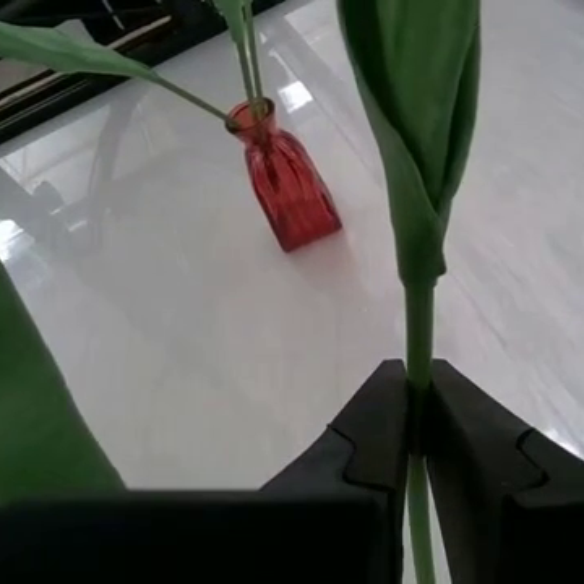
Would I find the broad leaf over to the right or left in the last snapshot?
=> Left.
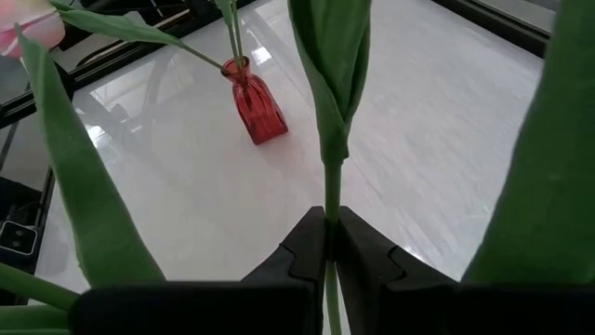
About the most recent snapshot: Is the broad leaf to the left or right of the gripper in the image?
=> Left.
